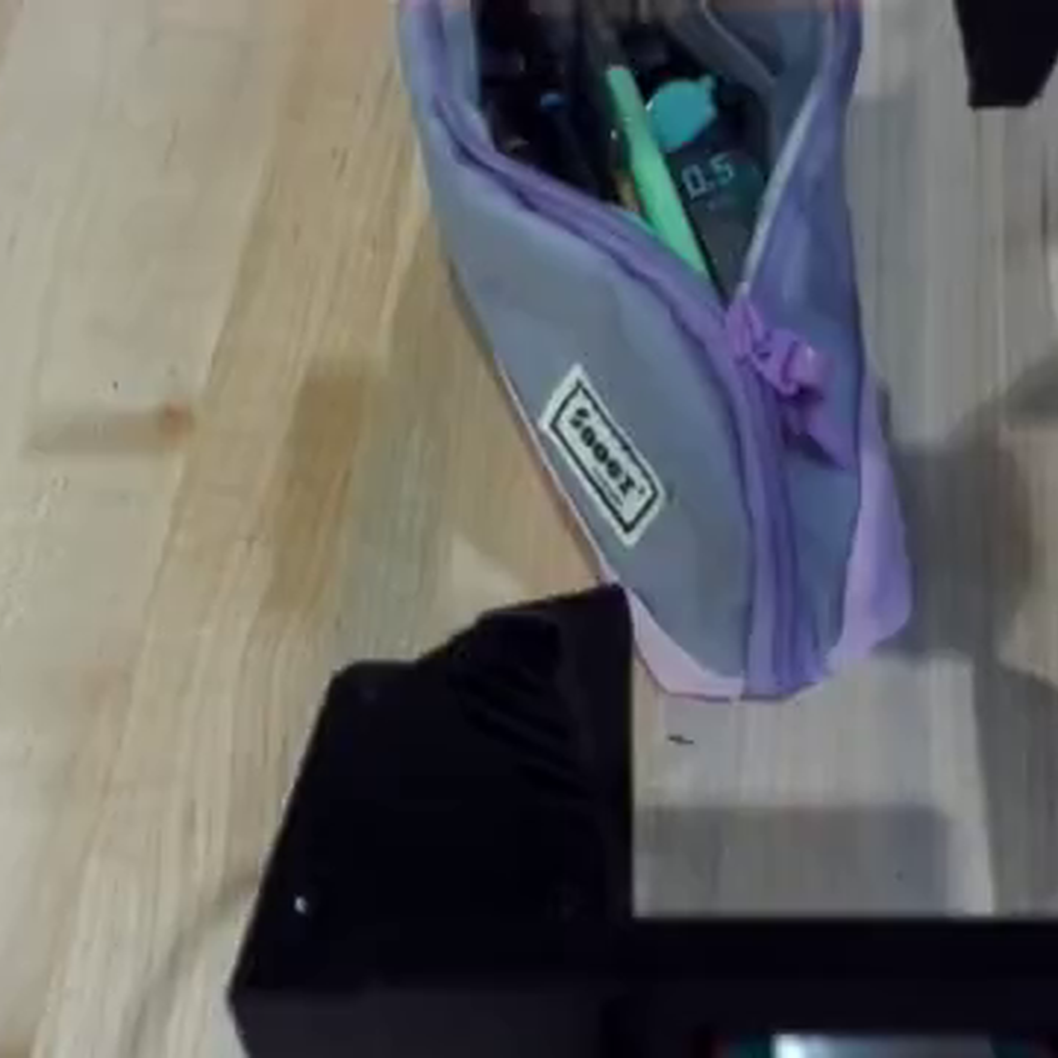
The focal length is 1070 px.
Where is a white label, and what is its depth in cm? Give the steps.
Pixel: (598, 456)
Opposite edges: (555, 390), (649, 521)
Apparent size = √((649 − 555)² + (521 − 390)²) = 161 px
Physical size ≈ 3.9 cm
Depth = focal length × physical size ÷ apparent size = 1070 × 3.9 ÷ 161 = 25.9 cm
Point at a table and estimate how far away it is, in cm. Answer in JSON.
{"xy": [19, 504], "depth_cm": 29.2}
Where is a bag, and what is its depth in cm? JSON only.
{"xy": [680, 412], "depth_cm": 22.1}
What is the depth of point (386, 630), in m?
0.284
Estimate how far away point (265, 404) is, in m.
0.305
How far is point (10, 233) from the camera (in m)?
0.321
